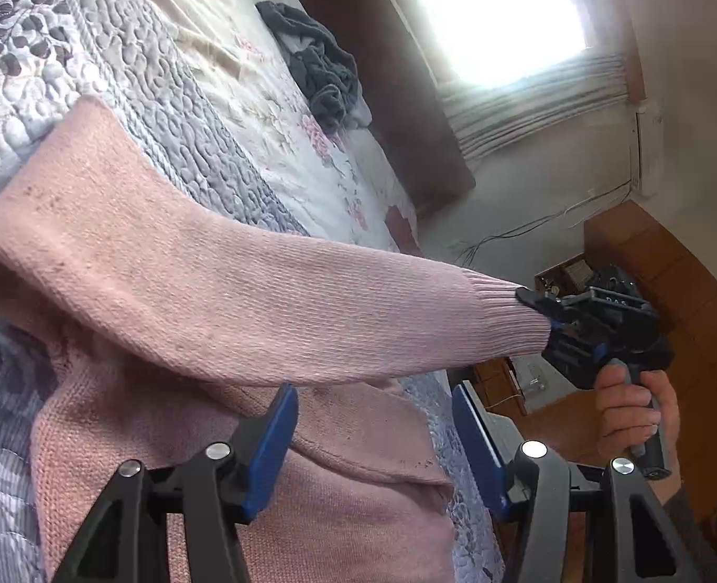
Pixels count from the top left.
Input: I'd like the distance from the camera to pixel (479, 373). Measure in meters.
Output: Roughly 1.874 meters.
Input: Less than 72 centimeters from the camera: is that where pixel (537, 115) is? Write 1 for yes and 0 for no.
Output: 0
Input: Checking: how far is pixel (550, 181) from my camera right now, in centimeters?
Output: It's about 191.4 centimeters away.
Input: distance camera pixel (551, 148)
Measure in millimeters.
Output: I'd say 1735 millimeters.
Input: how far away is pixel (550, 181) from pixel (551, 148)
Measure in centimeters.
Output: Approximately 26.5 centimeters.
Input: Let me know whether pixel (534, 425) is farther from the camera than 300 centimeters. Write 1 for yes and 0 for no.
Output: 0
